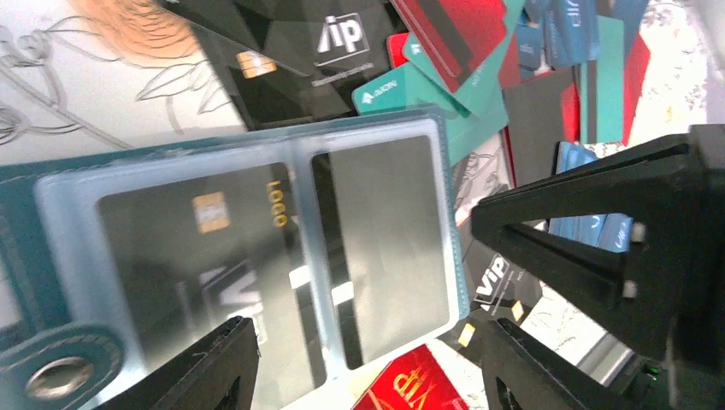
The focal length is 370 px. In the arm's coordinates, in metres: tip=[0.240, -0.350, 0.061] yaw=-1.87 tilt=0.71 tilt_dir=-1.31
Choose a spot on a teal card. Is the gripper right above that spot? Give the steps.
Teal card: at (401, 90)
Going straight down, the gripper lands at: (299, 295)
Offset right in the picture ≈ 0.051 m
Offset up in the picture ≈ 0.078 m
Picture right, in the arm's axes = (cos(yaw), sin(yaw)) = (cos(-1.87), sin(-1.87)) = (-0.295, -0.956)
Picture up, in the arm's axes = (-sin(yaw), cos(yaw)) = (0.956, -0.295)
Move = offset right · picture right + offset up · picture up = 0.051 · (-0.295, -0.956) + 0.078 · (0.956, -0.295) = (0.060, -0.072) m
Goal = tip + move = (0.240, -0.350) + (0.060, -0.072) = (0.300, -0.422) m
Distance to move = √(0.060² + (-0.072)²) = 0.094 m
Lined up (within 0.02 m)? 0.094 ≥ 0.02, so no
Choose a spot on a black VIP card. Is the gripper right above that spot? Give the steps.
Black VIP card: at (203, 232)
Going straight down, the gripper lands at: (299, 295)
Offset right in the picture ≈ -0.031 m
Offset up in the picture ≈ 0.026 m
Picture right, in the arm's axes = (cos(yaw), sin(yaw)) = (cos(-1.87), sin(-1.87)) = (-0.295, -0.956)
Picture up, in the arm's axes = (-sin(yaw), cos(yaw)) = (0.956, -0.295)
Move = offset right · picture right + offset up · picture up = -0.031 · (-0.295, -0.956) + 0.026 · (0.956, -0.295) = (0.034, 0.022) m
Goal = tip + move = (0.240, -0.350) + (0.034, 0.022) = (0.274, -0.328) m
Distance to move = √(0.034² + 0.022²) = 0.040 m
Lined up (within 0.02 m)? 0.040 ≥ 0.02, so no
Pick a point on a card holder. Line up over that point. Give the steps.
Card holder: at (283, 228)
Going straight down, the gripper lands at: (299, 295)
Offset right in the picture ≈ -0.005 m
Offset up in the picture ≈ 0.024 m
Picture right, in the arm's axes = (cos(yaw), sin(yaw)) = (cos(-1.87), sin(-1.87)) = (-0.295, -0.956)
Picture up, in the arm's axes = (-sin(yaw), cos(yaw)) = (0.956, -0.295)
Move = offset right · picture right + offset up · picture up = -0.005 · (-0.295, -0.956) + 0.024 · (0.956, -0.295) = (0.024, -0.002) m
Goal = tip + move = (0.240, -0.350) + (0.024, -0.002) = (0.264, -0.352) m
Distance to move = √(0.024² + (-0.002)²) = 0.024 m
Lined up before the move (within 0.02 m)? 0.024 ≥ 0.02, so no
